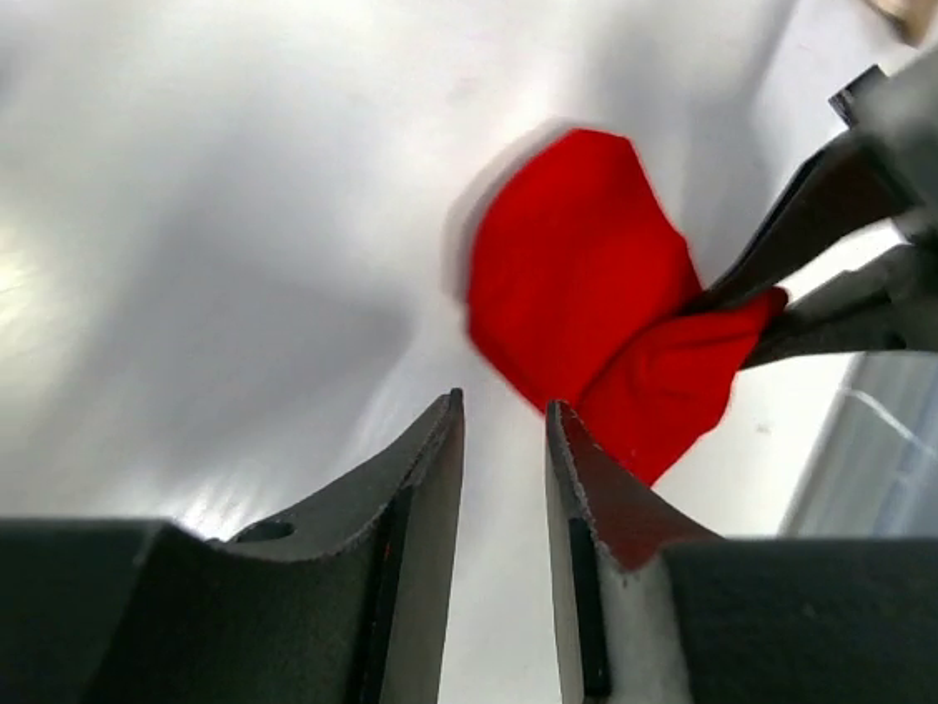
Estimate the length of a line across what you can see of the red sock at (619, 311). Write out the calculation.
Actual size ~ 10.4 cm
Edge pixels: (498, 193), (722, 412)
Size in the image = sqrt((722 - 498)**2 + (412 - 193)**2) = 313 px
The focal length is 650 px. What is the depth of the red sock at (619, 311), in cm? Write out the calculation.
Distance from the camera = focal length * actual size / size in the image = 650 * 10.4 / 313 = 21.6 cm
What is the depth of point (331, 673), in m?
0.061
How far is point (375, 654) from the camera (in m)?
0.071
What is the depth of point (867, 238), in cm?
28.9
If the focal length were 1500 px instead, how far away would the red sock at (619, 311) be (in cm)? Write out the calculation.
Distance from the camera = focal length * actual size / size in the image = 1500 * 10.4 / 313 = 49.8 cm
